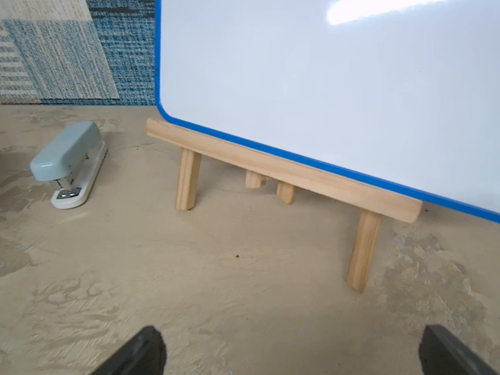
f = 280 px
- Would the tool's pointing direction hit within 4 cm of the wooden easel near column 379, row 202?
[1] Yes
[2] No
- 2
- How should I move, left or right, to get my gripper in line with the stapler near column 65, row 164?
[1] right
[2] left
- 2
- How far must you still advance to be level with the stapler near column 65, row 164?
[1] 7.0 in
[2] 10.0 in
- 1
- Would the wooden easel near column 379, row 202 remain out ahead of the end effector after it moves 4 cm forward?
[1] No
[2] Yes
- 2
